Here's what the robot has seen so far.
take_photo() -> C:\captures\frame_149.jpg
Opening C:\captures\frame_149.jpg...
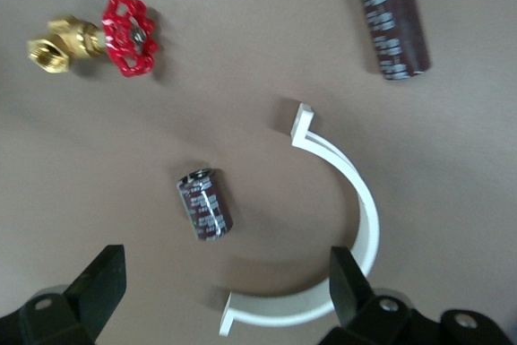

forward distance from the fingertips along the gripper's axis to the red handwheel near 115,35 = 49 millimeters
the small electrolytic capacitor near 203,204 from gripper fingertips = 92 millimeters
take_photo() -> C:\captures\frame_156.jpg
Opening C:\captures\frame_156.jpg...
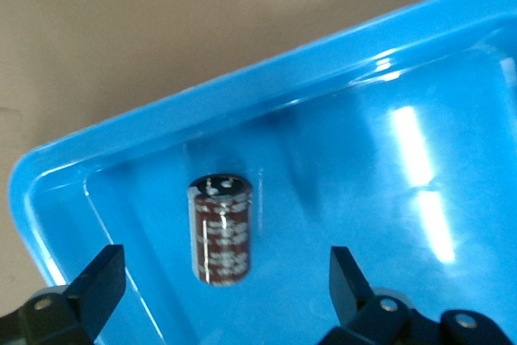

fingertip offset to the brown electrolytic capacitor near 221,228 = left by 2 millimeters; up by 19 millimeters; back by 4 millimeters
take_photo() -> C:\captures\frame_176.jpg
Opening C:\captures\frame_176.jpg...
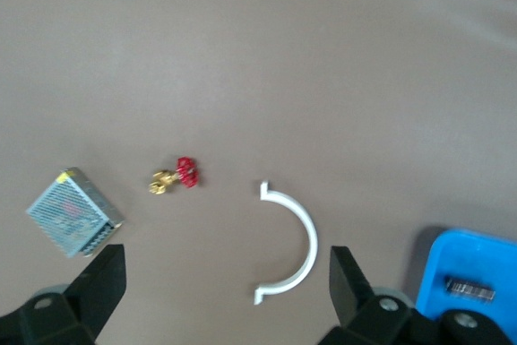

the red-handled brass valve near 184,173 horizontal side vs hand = left
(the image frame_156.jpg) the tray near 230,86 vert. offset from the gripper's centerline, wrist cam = up by 83 millimeters
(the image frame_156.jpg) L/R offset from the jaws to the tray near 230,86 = right by 3 millimeters
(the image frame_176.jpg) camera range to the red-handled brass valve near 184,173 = 543 millimeters
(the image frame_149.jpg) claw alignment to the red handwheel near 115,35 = left by 68 millimeters; up by 116 millimeters
